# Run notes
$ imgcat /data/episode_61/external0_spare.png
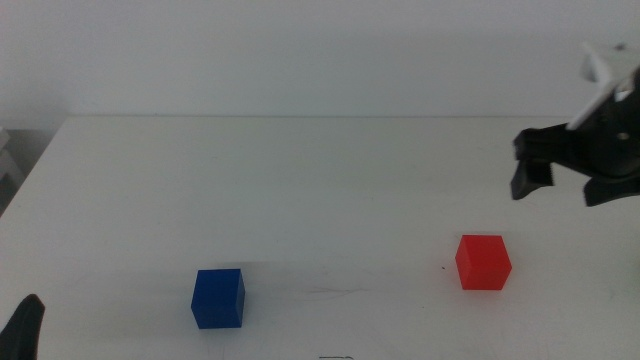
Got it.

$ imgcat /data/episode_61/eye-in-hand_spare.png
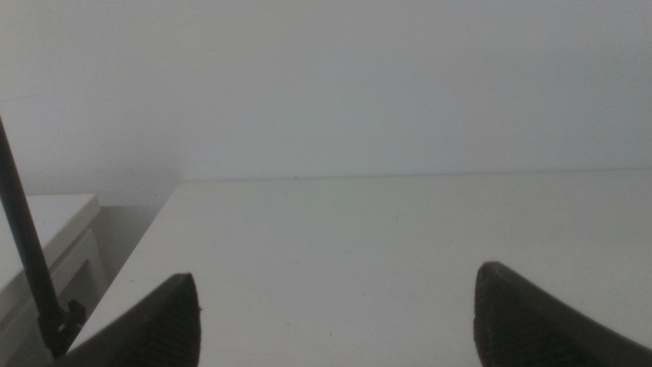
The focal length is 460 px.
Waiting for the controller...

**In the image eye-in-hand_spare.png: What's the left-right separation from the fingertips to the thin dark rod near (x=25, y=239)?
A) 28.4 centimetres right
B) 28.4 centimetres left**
B

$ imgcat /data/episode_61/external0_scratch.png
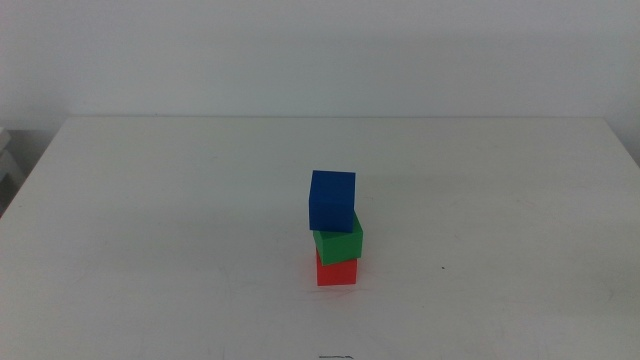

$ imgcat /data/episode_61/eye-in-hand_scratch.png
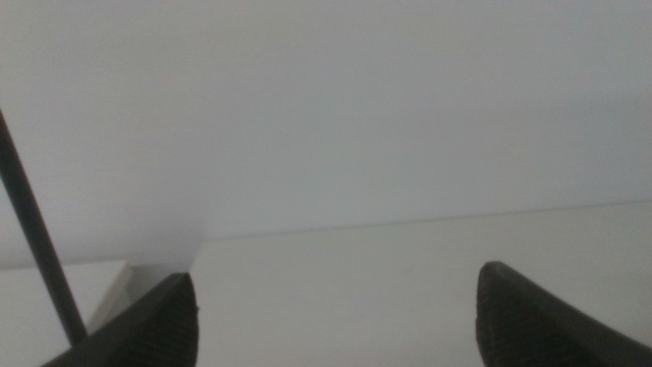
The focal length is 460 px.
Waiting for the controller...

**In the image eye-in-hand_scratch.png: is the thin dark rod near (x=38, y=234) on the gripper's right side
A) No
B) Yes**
A

